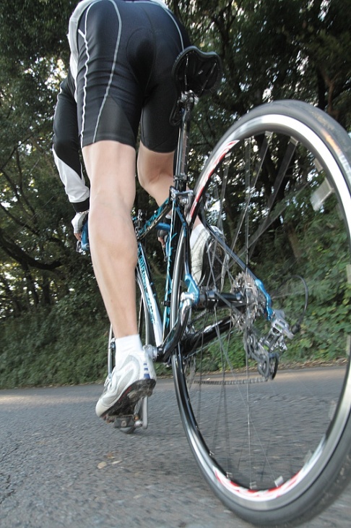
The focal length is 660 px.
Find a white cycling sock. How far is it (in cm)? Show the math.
Pixel: (127, 347)
Edge pixels: (115, 358), (139, 335)
Apparent size = sqrt((139 - 115)**2 + (358 - 335)**2) = 33 px
Actual size ~ 9.1 cm
Distance from the camera = focal length * actual size / apparent size = 660 * 9.1 / 33 = 182.0 cm
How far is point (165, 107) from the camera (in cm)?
208.5
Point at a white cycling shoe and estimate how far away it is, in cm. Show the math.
Pixel: (127, 385)
Edge pixels: (100, 416), (150, 357)
Apparent size = sqrt((150 - 100)**2 + (416 - 357)**2) = 77 px
Actual size ~ 20.9 cm
Distance from the camera = focal length * actual size / apparent size = 660 * 20.9 / 77 = 179.1 cm
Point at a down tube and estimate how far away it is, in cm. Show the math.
Pixel: (149, 294)
Edge pixels: (138, 243), (159, 345)
Apparent size = sqrt((159 - 138)**2 + (345 - 243)**2) = 104 px
Actual size ~ 34.3 cm
Distance from the camera = focal length * actual size / apparent size = 660 * 34.3 / 104 = 217.7 cm
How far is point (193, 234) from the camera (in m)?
1.931
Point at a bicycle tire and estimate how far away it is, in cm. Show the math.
Pixel: (144, 337)
Edge pixels: (123, 432), (138, 273)
Apparent size = sqrt((138 - 123)**2 + (432 - 273)**2) = 160 px
Actual size ~ 56.3 cm
Distance from the camera = focal length * actual size / apparent size = 660 * 56.3 / 160 = 232.2 cm
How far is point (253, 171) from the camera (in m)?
1.689
